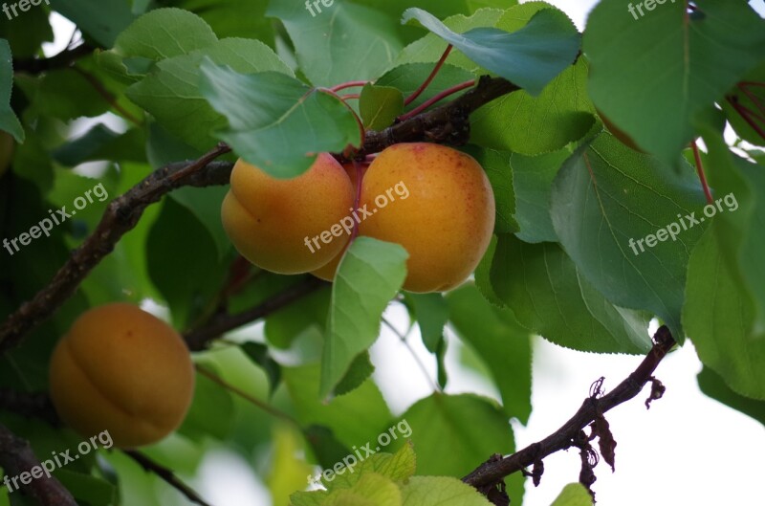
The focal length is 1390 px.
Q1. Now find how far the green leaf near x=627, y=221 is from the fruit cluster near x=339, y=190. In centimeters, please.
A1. Roughly 9.6 cm.

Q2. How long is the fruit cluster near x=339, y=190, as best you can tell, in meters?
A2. 0.081 m, roughly.

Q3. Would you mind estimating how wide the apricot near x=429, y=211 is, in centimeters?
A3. About 4.6 cm, judging by the image.

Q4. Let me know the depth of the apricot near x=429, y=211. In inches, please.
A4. Close to 16.3 in.

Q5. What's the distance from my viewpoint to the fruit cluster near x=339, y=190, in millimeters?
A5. Somewhere near 417 mm.

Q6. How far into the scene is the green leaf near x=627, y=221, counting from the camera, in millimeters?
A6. Estimated at 447 mm.

